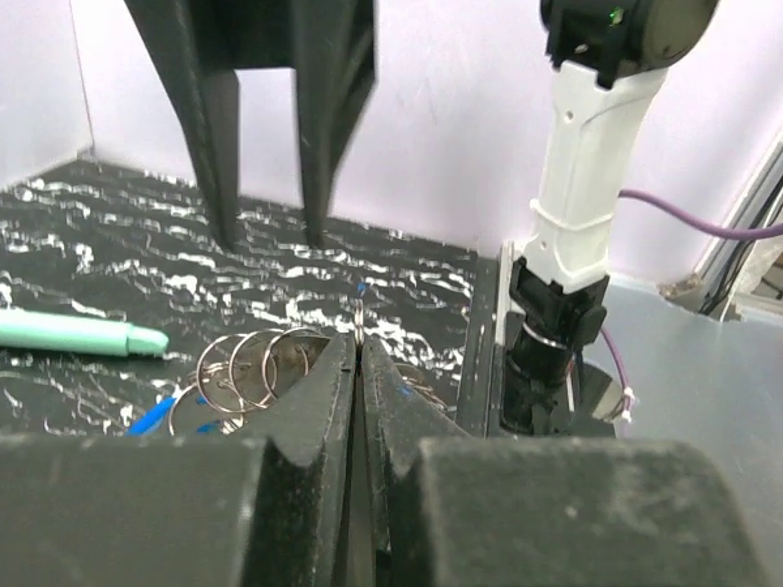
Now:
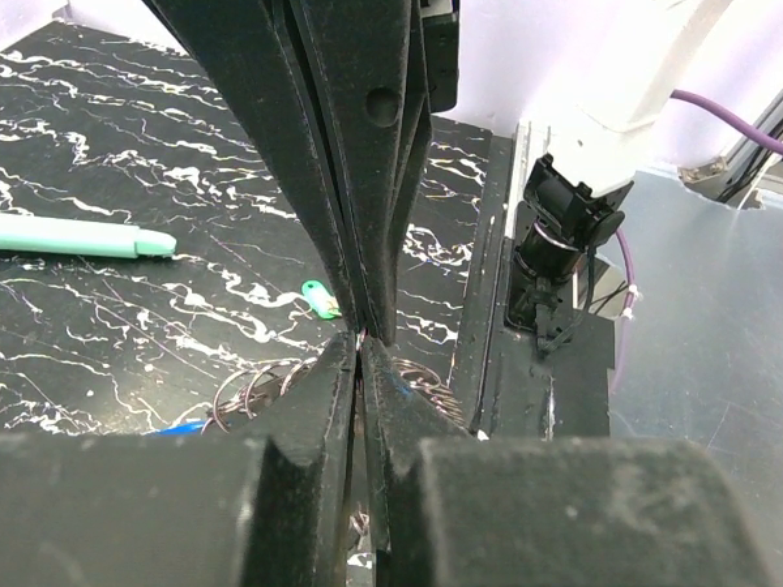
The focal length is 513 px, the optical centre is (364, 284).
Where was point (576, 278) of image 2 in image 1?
[569, 382]
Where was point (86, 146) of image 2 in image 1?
[92, 257]
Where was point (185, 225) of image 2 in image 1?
[179, 327]
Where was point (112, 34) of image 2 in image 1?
[129, 169]
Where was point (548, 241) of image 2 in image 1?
[537, 341]
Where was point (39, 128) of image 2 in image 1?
[50, 242]
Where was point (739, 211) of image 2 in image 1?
[722, 324]
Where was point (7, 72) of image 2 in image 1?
[28, 196]
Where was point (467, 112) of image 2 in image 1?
[453, 235]
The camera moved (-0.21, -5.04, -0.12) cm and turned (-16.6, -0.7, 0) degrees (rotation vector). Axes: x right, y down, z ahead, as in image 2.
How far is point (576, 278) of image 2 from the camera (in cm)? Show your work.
In image 1: (569, 382)
Lens distortion: small
Without the rotation = (569, 382) rotated by (16.6, 0.7, 0) degrees = (574, 232)
Disparity in y = 232 - 278 = -46 px
Pixels from centre = 232 - 284 = -52 px
Depth = (focal length * move down - pixels from centre * move ahead) / disparity = (513 * (-5.04) - (-52) * (-0.12)) / (-46) = (-2585.52 - 6.24) / (-46) = -2591.76 / (-46) = 56.3 cm
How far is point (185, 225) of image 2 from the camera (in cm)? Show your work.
In image 1: (179, 327)
Lens distortion: small
Without the rotation = (179, 327) rotated by (16.6, 0.7, 0) degrees = (183, 177)
Disparity in y = 177 - 225 = -48 px
Pixels from centre = 177 - 284 = -107 px
Depth = (focal length * move down - pixels from centre * move ahead) / disparity = (513 * (-5.04) - (-107) * (-0.12)) / (-48) = (-2585.52 - 12.84) / (-48) = -2598.36 / (-48) = 54.1 cm
